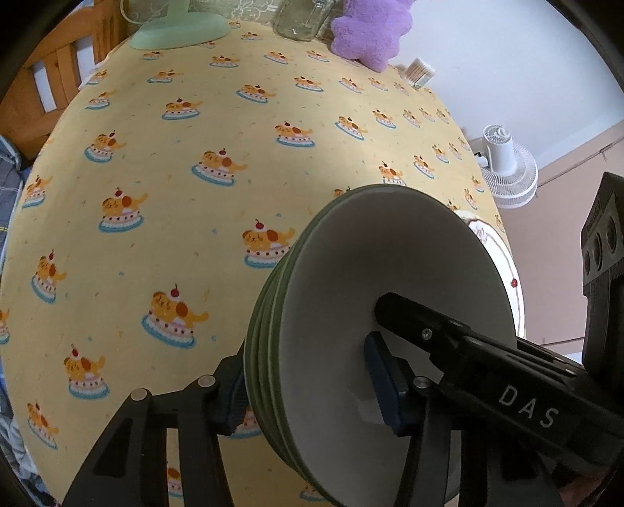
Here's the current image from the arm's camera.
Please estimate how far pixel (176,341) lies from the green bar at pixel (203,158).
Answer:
Not in frame
